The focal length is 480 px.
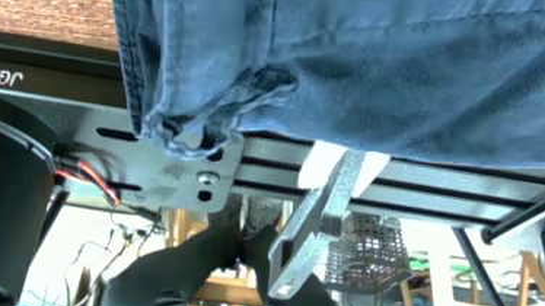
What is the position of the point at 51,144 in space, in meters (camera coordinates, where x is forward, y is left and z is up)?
(0.151, 0.073, 0.003)

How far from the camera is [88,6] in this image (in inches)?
5.94

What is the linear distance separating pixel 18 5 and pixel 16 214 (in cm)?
7.0

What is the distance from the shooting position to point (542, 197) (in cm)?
23.2

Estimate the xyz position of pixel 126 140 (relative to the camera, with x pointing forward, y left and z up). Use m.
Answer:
(0.163, 0.052, 0.004)

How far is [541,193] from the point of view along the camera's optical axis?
0.23 metres

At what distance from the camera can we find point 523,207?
9.47 inches

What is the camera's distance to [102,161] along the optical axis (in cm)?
17.5

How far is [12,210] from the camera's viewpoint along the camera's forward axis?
0.14 m

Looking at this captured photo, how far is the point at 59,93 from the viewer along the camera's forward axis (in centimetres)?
14.8

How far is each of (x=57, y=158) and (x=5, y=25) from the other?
0.05m

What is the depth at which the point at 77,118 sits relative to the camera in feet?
0.50

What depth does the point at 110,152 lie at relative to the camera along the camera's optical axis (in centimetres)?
17.0

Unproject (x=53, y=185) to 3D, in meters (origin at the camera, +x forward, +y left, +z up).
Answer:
(0.151, 0.073, -0.011)
